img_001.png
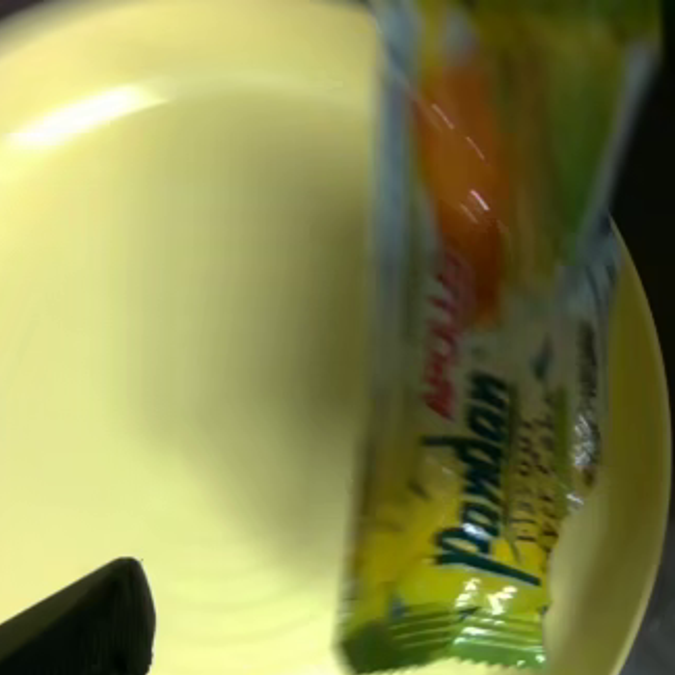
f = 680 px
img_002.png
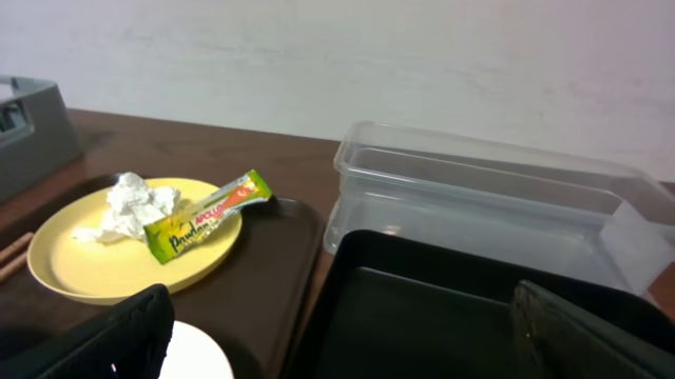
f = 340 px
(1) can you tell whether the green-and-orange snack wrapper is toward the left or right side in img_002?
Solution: Left
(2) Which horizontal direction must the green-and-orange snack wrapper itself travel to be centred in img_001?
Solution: Left
